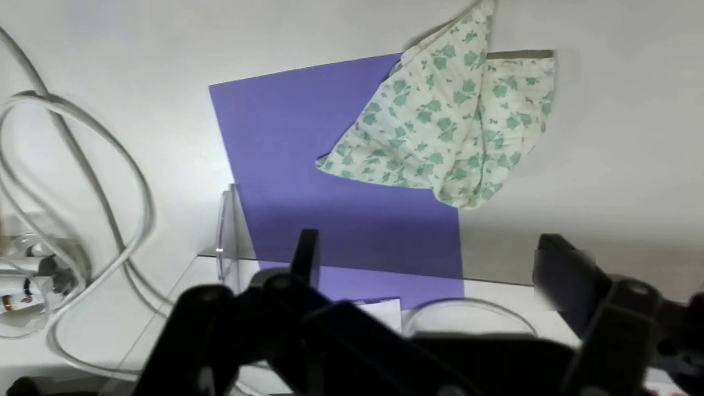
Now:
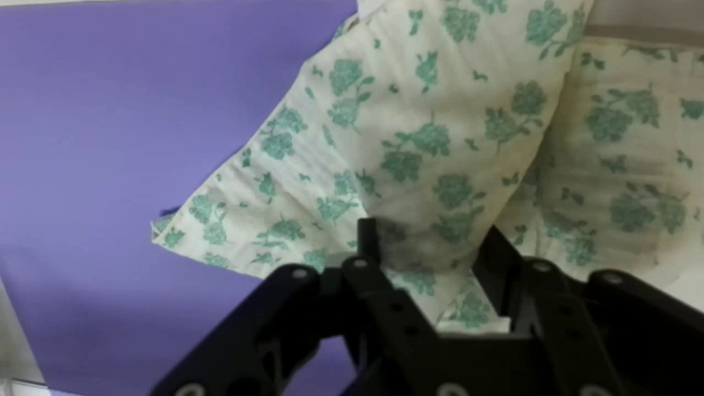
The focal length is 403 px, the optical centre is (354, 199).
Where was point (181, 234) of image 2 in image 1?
[332, 163]
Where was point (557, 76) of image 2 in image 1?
[478, 75]
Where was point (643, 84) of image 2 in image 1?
[510, 74]
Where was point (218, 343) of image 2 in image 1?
on the gripper
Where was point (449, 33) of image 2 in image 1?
[436, 67]
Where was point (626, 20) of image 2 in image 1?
[505, 49]
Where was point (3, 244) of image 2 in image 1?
[243, 183]
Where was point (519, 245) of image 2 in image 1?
[475, 145]
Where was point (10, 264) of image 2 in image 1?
[246, 193]
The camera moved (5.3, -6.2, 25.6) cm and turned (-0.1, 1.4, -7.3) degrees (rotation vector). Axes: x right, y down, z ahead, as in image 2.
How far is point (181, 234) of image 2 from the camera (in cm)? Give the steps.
Same point in image 1: (332, 163)
Lens distortion: small
Corrected for the turn = (332, 163) rotated by (0.1, -1.4, 7.3) degrees = (327, 159)
Shift in x = 327 − 181 = 146 px
Pixels from centre = 327 − 354 = -27 px
Depth = (focal length × move right − pixels from centre × move ahead) ÷ shift = (403 × 5.3 − (-27) × 25.6) ÷ 146 = (2135.9 − (-691.2)) ÷ 146 = 2827.1 ÷ 146 = 19.4 cm
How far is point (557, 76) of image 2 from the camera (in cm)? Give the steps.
Same point in image 1: (478, 75)
Lens distortion: small
Corrected for the turn = (478, 75) rotated by (0.1, -1.4, 7.3) degrees = (482, 91)
Shift in x = 482 − 557 = -75 px
Pixels from centre = 482 − 354 = 128 px
Depth = (focal length × move right − pixels from centre × move ahead) ÷ shift = (403 × 5.3 − 128 × 25.6) ÷ (-75) = (2135.9 − 3276.8) ÷ (-75) = -1140.9 ÷ (-75) = 15.2 cm
